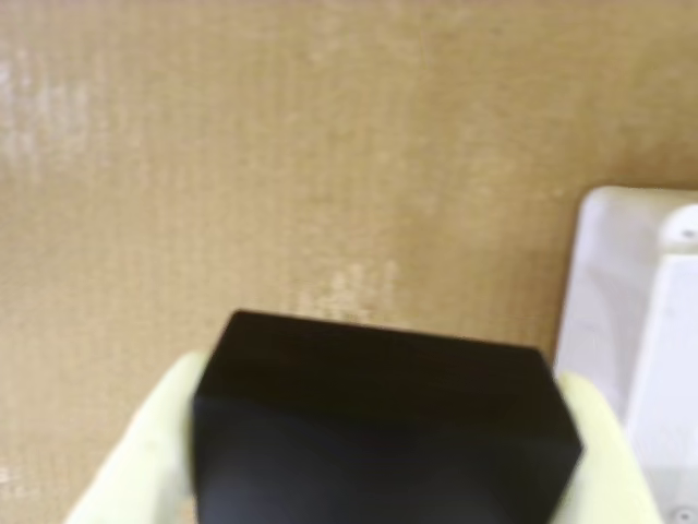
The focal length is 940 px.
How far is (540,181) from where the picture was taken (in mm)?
247

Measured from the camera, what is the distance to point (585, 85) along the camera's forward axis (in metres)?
0.239

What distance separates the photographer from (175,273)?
246 mm

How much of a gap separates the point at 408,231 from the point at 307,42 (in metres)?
0.057

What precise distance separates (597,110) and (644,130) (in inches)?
0.61

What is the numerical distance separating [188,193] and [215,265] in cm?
2.1

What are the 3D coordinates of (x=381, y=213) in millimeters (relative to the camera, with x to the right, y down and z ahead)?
(8, -10, 243)

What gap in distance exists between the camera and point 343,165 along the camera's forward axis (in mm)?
237

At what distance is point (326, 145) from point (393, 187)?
2.1cm

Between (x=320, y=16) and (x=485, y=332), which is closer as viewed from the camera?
(x=320, y=16)

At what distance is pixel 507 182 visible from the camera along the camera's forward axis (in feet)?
0.805

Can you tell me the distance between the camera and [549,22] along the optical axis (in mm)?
229

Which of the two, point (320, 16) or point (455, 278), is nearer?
point (320, 16)

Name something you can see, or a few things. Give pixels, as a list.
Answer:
- black block (381, 420)

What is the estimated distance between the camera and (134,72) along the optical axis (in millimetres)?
218

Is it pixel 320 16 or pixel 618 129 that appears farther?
pixel 618 129

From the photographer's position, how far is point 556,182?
0.249 meters

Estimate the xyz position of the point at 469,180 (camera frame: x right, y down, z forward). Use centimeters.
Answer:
(3.1, -1.9, 24.3)
